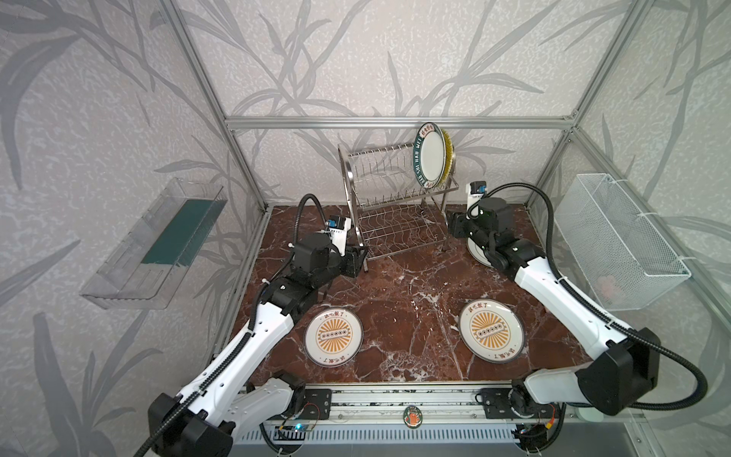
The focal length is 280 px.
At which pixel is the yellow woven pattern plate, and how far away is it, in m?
(450, 161), 0.808 m
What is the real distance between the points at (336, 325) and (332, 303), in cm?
8.2
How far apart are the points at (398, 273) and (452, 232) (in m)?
0.358
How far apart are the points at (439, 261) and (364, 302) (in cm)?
32.4
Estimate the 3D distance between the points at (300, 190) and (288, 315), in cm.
82.6
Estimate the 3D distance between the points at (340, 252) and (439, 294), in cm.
45.8
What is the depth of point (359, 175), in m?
1.172
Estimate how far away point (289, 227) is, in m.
1.159
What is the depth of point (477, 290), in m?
0.979
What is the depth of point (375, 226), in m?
1.112
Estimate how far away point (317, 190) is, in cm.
123.1
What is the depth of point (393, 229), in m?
1.083
